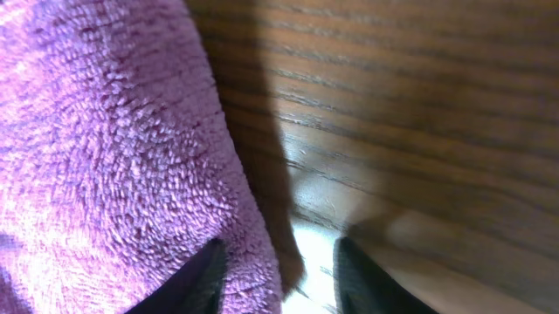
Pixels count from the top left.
**Question:** Can you see if the cloth near (125, 190) is left of the fingertips? Answer yes or no.
**Answer:** Yes

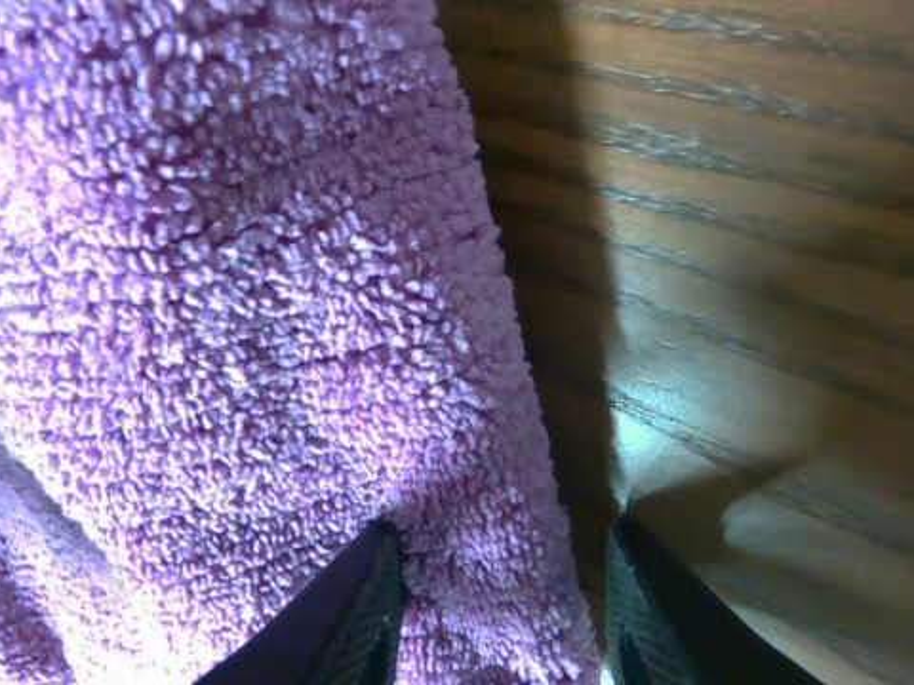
**Question:** Can you see if the cloth near (212, 379) is left of the fingertips? Answer yes or no.
**Answer:** Yes

